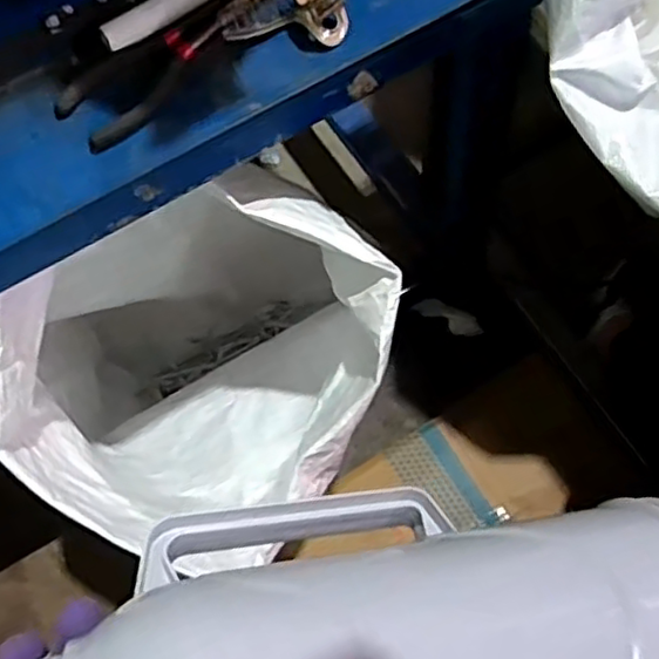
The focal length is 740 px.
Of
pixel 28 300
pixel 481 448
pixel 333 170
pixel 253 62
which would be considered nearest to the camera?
pixel 253 62

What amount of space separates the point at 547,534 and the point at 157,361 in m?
0.857

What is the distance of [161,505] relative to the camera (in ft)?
2.369

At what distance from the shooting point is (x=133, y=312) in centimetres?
110.0

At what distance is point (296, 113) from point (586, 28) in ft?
0.713

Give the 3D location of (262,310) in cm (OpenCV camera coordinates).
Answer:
(-10.5, -2.9, 117.9)

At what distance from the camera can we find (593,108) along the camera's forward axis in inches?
20.61

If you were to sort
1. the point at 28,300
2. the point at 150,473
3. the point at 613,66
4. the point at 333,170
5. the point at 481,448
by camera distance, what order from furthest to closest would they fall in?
the point at 333,170 > the point at 481,448 > the point at 150,473 > the point at 28,300 > the point at 613,66

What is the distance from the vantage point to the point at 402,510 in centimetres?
41.9

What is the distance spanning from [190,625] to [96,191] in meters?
0.335

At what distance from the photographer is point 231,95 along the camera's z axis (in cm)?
55.9

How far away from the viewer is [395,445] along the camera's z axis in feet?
3.093

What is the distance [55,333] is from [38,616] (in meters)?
0.356

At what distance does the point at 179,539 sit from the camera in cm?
38.5

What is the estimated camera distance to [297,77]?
1.842 ft

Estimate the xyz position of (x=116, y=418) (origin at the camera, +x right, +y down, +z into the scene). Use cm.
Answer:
(-27.5, 11.7, 97.7)

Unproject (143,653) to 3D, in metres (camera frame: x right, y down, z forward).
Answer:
(-0.074, 0.130, 0.294)

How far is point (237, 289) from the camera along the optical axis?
1165 millimetres

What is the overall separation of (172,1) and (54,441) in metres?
0.423

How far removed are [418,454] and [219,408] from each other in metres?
0.255

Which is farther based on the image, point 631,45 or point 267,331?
point 267,331

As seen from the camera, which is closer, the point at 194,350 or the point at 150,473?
the point at 150,473

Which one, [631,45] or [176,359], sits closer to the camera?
[631,45]
